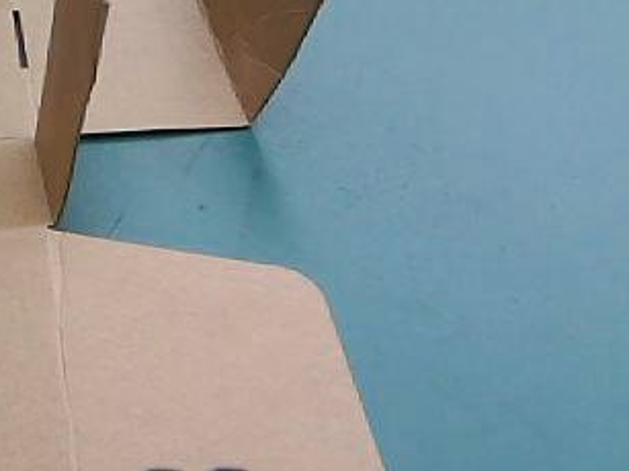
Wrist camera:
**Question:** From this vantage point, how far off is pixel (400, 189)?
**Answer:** about 0.463 meters

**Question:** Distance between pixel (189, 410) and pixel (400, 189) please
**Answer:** about 0.165 meters

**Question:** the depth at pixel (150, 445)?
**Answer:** about 0.330 meters

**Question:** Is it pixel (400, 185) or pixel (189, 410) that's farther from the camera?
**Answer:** pixel (400, 185)

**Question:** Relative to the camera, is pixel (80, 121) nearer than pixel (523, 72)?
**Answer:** yep

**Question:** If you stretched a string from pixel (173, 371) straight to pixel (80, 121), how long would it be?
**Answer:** about 0.098 meters

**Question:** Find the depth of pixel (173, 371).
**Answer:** about 0.356 meters

